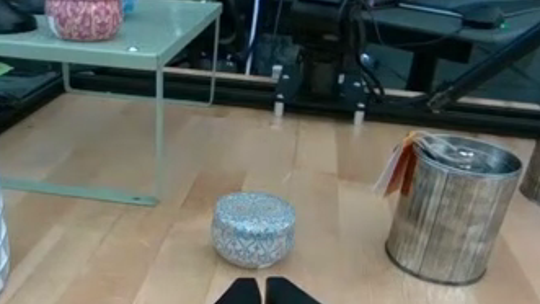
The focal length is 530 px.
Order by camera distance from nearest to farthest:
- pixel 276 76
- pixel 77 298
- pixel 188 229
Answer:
1. pixel 77 298
2. pixel 188 229
3. pixel 276 76

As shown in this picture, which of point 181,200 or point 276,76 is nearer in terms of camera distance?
point 181,200

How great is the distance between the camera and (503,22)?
1.156 m

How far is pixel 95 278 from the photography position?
0.349 metres

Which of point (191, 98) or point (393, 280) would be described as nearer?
point (393, 280)

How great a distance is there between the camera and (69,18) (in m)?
0.413

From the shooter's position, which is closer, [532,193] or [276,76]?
[532,193]

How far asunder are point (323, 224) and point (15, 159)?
31.8 centimetres

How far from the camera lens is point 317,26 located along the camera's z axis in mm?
696

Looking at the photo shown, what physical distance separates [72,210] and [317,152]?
0.933 ft

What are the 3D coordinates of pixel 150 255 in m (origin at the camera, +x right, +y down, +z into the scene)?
(-0.089, 0.077, 0.383)

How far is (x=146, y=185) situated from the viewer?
49.3cm

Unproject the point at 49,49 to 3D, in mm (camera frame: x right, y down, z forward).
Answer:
(-171, -79, 403)

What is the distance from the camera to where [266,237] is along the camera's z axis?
0.371m

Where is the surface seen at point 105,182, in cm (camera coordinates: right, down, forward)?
(-15.8, 2.9, 49.2)

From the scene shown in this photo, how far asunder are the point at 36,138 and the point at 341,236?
35.9cm

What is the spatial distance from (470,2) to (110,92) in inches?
37.09

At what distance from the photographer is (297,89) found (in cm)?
75.1

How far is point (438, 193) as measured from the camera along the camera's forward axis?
0.375 meters

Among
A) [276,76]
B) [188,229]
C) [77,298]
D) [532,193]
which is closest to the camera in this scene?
[77,298]

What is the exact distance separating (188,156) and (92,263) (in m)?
0.217

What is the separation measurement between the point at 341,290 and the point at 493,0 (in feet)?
4.057

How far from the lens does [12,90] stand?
66.0 cm
